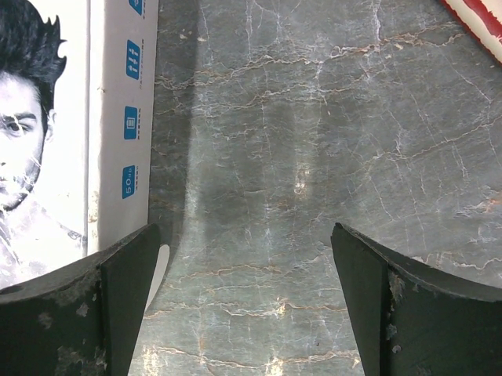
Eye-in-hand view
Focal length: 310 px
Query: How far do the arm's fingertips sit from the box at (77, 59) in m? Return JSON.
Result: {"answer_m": 0.101}
